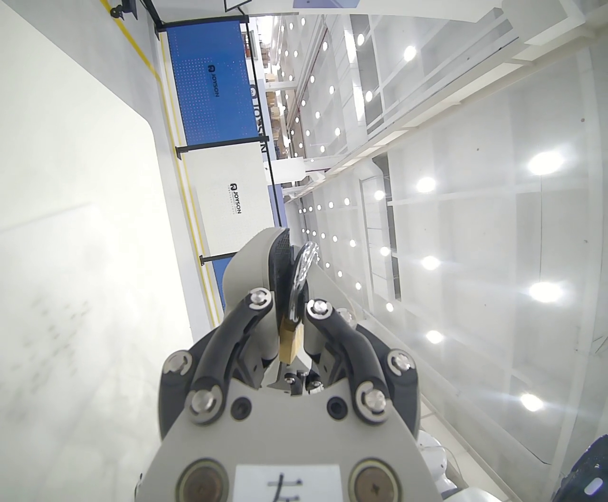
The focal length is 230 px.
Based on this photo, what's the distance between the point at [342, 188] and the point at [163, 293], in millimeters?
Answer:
6989 mm
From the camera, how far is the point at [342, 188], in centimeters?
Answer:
695.0 cm
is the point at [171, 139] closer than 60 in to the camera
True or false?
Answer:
false
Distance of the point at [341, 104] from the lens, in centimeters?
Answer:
593.3 cm
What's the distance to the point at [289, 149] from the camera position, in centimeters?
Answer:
766.3 cm
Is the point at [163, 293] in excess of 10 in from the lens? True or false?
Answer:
true
